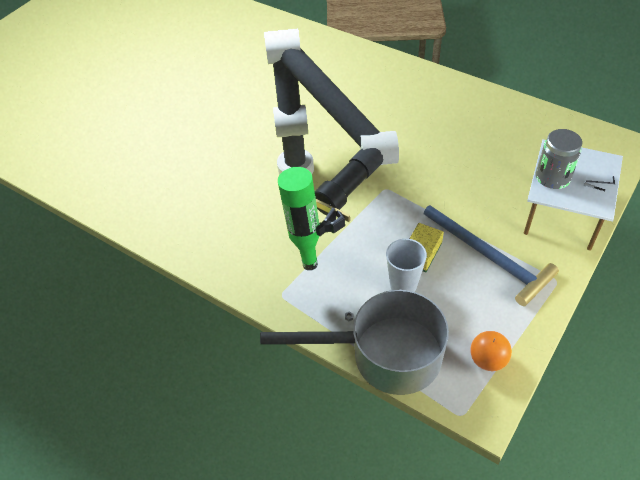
In camera coordinates, the cup at (x=405, y=259) has a depth of 4.5 feet.
Comparing how far the spot at pixel (x=310, y=203) and the spot at pixel (x=428, y=238) are from the camera, the farther is the spot at pixel (x=428, y=238).
The distance between the lens and the spot at pixel (x=508, y=427) is 3.9 feet.
Of the spot at pixel (x=62, y=152) and the hammer at (x=498, y=258), the more remote from the camera is the spot at pixel (x=62, y=152).
The camera's distance to the spot at pixel (x=108, y=249) is greater than its distance to the jar at (x=559, y=158) by 3.9 feet.
The Euclidean distance from the spot at pixel (x=508, y=427) to the spot at pixel (x=62, y=152) measures 4.0 feet.
